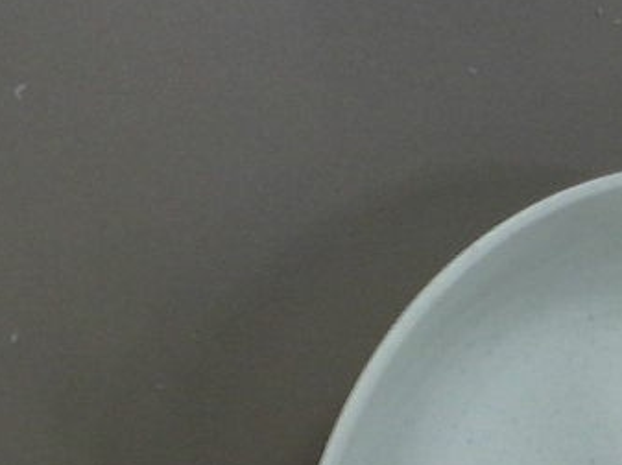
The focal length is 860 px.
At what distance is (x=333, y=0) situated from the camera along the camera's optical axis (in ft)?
0.640

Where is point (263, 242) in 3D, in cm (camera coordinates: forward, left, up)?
(18.0, 1.0, -0.2)

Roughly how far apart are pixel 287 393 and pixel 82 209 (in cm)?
5.6

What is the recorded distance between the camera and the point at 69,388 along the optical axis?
0.162 meters

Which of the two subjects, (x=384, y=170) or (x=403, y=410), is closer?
(x=403, y=410)

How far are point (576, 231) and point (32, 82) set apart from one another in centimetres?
11.5

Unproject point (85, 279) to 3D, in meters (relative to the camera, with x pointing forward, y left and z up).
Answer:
(0.167, 0.045, -0.009)

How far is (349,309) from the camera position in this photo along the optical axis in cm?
18.5

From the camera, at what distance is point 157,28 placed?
0.180 metres

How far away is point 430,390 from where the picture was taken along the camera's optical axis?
0.175 m

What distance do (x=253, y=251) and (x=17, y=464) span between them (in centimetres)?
6.3

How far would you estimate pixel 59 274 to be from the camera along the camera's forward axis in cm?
16.5

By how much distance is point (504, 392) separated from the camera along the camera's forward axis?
182 millimetres

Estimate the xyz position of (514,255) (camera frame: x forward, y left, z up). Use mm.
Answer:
(177, -40, -5)

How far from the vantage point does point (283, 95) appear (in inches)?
7.37

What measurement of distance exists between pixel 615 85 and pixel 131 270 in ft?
0.418

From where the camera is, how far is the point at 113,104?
0.174 m

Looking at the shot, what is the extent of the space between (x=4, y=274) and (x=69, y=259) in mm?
13

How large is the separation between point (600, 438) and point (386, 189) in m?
0.070

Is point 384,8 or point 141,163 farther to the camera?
point 384,8

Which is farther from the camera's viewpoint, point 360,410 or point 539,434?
point 539,434
